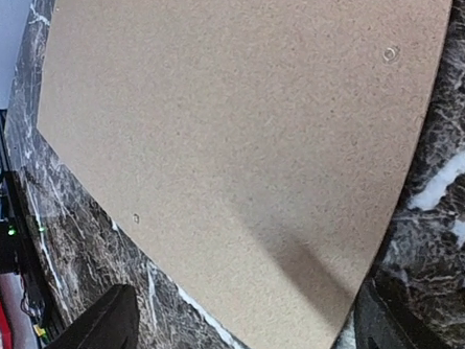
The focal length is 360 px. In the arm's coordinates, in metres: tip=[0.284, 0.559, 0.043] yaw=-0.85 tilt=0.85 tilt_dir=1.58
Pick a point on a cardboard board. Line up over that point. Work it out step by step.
Cardboard board: at (249, 25)
Going straight down, the gripper lands at: (293, 280)
Offset right in the picture: about -0.016 m
Offset up in the picture: about 0.089 m
Picture right, in the arm's axes = (cos(yaw), sin(yaw)) = (cos(-0.85), sin(-0.85)) = (0.660, -0.751)
Picture up, in the arm's axes = (-sin(yaw), cos(yaw)) = (0.751, 0.660)
Move = offset right * picture right + offset up * picture up = -0.016 * (0.660, -0.751) + 0.089 * (0.751, 0.660) = (0.056, 0.071) m
Goal = tip + move = (0.284, 0.559) + (0.056, 0.071) = (0.340, 0.630) m
Distance to move = sqrt(0.056^2 + 0.071^2) = 0.090 m
Lined up already (within 0.02 m)? 0.090 >= 0.02, so no
